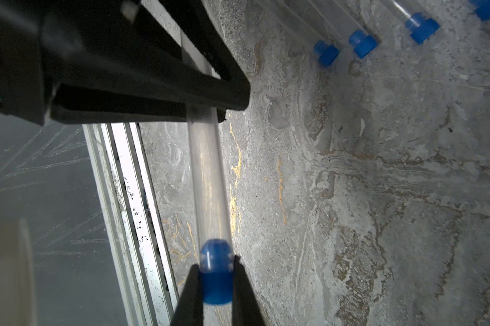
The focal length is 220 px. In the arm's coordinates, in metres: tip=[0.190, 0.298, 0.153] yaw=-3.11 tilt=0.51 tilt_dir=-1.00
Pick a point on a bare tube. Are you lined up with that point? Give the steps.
Bare tube: pixel (409, 13)
Spot straight below the gripper: (262, 200)
Error right in the image: about 0.124 m
Error up in the image: about 0.160 m
Image right, in the arm's axes = (cos(yaw), sin(yaw)) = (cos(-3.11), sin(-3.11)) = (-1.000, -0.032)
Image up, in the arm's axes = (-sin(yaw), cos(yaw)) = (0.032, -1.000)
Move = error right * image right + error up * image up = 0.124 * (-1.000, -0.032) + 0.160 * (0.032, -1.000) = (-0.119, -0.164) m
Target = tip + move = (0.190, 0.298) + (-0.119, -0.164) = (0.071, 0.134) m
Distance to move = sqrt((-0.119)^2 + (-0.164)^2) = 0.203 m
Lined up (within 0.02 m)? 0.203 >= 0.02, so no
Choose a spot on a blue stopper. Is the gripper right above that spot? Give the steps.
Blue stopper: pixel (325, 49)
Spot straight below the gripper: (262, 200)
Error right in the image: about 0.056 m
Error up in the image: about 0.136 m
Image right, in the arm's axes = (cos(yaw), sin(yaw)) = (cos(-3.11), sin(-3.11)) = (-1.000, -0.032)
Image up, in the arm's axes = (-sin(yaw), cos(yaw)) = (0.032, -1.000)
Move = error right * image right + error up * image up = 0.056 * (-1.000, -0.032) + 0.136 * (0.032, -1.000) = (-0.052, -0.138) m
Target = tip + move = (0.190, 0.298) + (-0.052, -0.138) = (0.138, 0.160) m
Distance to move = sqrt((-0.052)^2 + (-0.138)^2) = 0.147 m
Lined up (within 0.02 m)? 0.147 >= 0.02, so no
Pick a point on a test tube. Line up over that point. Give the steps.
Test tube: pixel (327, 3)
Spot straight below the gripper: (262, 200)
Error right in the image: about 0.060 m
Error up in the image: about 0.179 m
Image right, in the arm's axes = (cos(yaw), sin(yaw)) = (cos(-3.11), sin(-3.11)) = (-1.000, -0.032)
Image up, in the arm's axes = (-sin(yaw), cos(yaw)) = (0.032, -1.000)
Move = error right * image right + error up * image up = 0.060 * (-1.000, -0.032) + 0.179 * (0.032, -1.000) = (-0.054, -0.181) m
Target = tip + move = (0.190, 0.298) + (-0.054, -0.181) = (0.136, 0.117) m
Distance to move = sqrt((-0.054)^2 + (-0.181)^2) = 0.189 m
Already lined up (within 0.02 m)? 0.189 >= 0.02, so no
